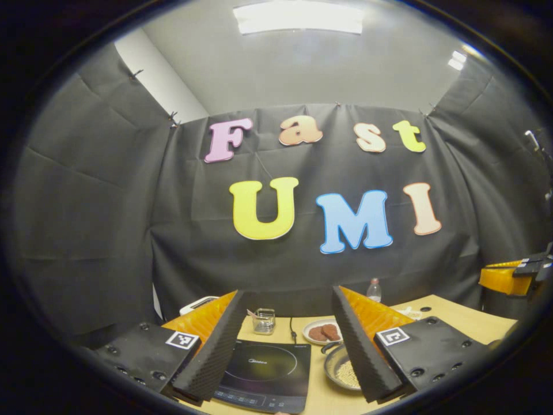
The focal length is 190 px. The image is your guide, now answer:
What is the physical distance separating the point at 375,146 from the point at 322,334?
1129 millimetres

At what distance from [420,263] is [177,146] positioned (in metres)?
1.703

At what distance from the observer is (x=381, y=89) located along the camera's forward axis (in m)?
1.741

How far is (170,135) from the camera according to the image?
1140mm

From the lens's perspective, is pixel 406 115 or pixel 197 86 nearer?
pixel 406 115

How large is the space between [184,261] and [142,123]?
1073mm

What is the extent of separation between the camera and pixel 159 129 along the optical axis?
3.470ft

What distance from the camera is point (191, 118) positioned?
2.076 m

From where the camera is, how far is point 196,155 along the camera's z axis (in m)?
1.060

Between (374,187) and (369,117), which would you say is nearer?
(374,187)

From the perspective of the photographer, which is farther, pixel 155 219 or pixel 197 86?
pixel 197 86

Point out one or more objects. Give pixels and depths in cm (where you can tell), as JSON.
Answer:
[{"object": "bottle", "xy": [374, 290], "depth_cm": 59.9}, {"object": "worktop", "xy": [450, 311]}, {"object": "induction cooktop", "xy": [267, 375]}]

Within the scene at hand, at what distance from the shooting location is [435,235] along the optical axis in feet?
2.316

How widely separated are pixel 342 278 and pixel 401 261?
321 millimetres

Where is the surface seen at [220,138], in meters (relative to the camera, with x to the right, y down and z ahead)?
(-0.363, -0.505, 1.080)

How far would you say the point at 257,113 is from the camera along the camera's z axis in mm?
1139

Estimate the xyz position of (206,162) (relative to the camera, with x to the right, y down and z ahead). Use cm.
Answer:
(-42.7, -31.2, 103.3)

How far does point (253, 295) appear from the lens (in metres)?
0.799
